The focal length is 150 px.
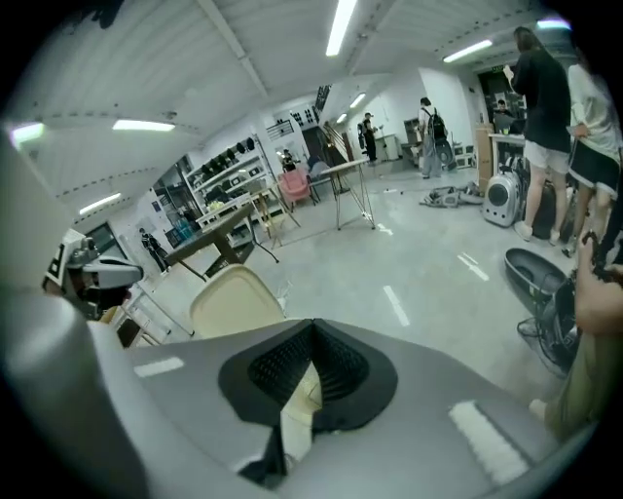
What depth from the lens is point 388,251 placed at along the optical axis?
1.076 m

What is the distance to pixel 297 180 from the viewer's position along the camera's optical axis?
3184mm

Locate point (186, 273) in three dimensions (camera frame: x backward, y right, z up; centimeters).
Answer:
(-244.9, -261.2, -54.9)

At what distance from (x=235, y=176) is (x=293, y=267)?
2838 mm

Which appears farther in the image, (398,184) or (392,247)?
(398,184)

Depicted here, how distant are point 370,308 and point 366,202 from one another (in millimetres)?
1778

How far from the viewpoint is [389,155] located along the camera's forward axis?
3668 mm

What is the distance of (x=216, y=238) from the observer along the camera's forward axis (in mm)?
727

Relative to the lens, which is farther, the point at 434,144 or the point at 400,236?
the point at 434,144

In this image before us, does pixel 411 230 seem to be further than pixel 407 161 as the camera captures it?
No

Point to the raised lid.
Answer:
(235, 299)

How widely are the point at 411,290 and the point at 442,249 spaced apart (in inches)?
18.20

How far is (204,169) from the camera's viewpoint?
2.684 metres

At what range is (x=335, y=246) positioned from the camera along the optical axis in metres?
1.413

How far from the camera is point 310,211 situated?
9.029 ft

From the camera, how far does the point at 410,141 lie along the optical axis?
291.2 cm

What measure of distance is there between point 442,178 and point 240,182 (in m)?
4.128

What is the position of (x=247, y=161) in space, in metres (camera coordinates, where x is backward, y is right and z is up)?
(-2.774, -1.421, 1.857)
